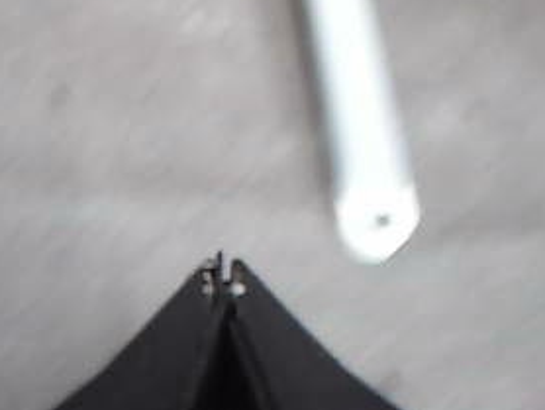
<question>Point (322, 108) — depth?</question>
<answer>about 11.4 in</answer>
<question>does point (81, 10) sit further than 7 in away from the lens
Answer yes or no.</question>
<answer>yes</answer>
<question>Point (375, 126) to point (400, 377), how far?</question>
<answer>about 3.0 in</answer>
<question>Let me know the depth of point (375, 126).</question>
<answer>about 10.7 in</answer>
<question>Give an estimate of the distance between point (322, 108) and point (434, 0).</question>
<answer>about 3.8 in</answer>
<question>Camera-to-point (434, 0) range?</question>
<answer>about 14.1 in</answer>
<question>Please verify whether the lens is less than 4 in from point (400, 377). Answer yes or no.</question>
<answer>no</answer>
